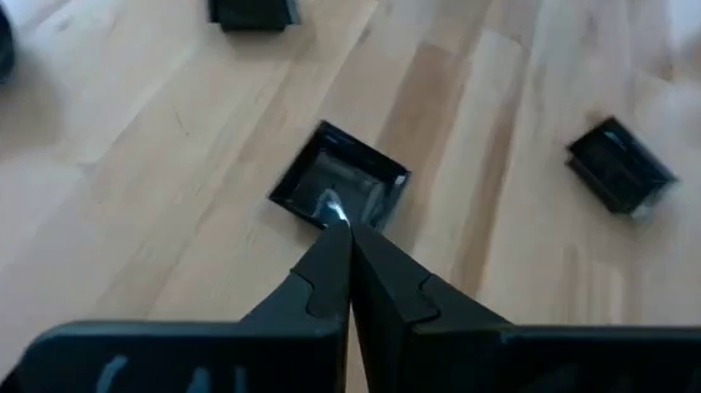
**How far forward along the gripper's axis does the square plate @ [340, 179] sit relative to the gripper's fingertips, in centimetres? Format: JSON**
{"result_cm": 12.5}

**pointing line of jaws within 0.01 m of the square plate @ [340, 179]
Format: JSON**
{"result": false}

